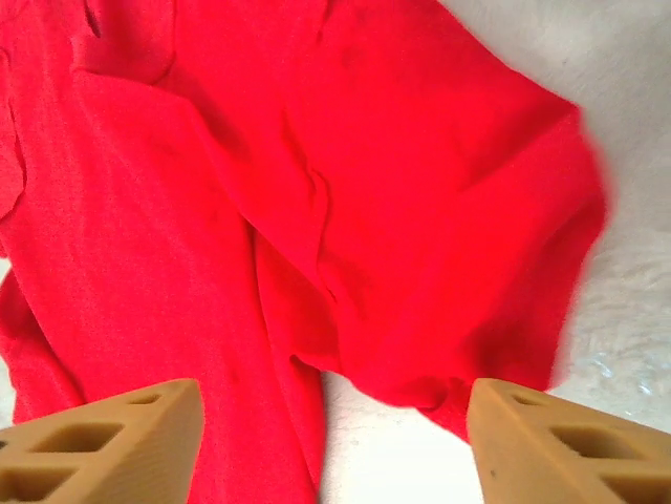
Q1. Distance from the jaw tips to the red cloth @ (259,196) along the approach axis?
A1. 14.2cm

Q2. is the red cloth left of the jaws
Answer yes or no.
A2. yes

